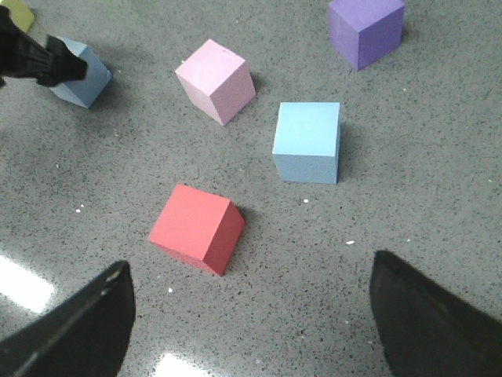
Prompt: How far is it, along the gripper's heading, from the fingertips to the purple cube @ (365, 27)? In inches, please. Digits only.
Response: 13.7

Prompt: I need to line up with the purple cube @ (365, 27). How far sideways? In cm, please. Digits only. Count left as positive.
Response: -11.9

